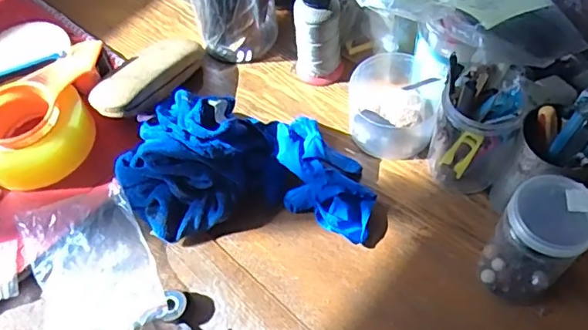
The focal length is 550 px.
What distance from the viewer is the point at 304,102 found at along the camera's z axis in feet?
2.112

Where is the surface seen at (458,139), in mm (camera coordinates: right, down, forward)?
(150, -24, 499)

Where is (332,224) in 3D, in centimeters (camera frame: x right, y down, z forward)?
(3.7, 5.7, 52.5)

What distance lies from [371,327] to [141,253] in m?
0.230

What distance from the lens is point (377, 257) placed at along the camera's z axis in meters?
0.527

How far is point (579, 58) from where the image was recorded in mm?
526

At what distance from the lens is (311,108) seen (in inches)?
25.15

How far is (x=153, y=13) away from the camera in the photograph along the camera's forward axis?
0.730 metres

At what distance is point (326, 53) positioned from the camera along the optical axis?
0.613 metres

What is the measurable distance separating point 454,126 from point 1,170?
0.454 meters

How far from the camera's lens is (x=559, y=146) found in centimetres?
46.1

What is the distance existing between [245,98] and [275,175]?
131mm

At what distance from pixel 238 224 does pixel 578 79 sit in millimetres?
359

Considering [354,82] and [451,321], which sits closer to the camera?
[451,321]

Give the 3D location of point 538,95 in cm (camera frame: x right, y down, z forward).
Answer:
(23.4, -6.7, 52.3)

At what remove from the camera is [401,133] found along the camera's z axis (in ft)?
1.888

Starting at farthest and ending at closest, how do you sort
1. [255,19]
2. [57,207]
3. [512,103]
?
[255,19] → [57,207] → [512,103]

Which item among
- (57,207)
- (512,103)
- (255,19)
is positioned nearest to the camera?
(512,103)

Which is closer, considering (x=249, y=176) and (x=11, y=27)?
(x=249, y=176)

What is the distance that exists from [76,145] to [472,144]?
396mm

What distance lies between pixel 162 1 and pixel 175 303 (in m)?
0.438

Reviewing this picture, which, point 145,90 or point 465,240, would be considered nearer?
point 465,240

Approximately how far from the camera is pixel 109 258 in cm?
52.8
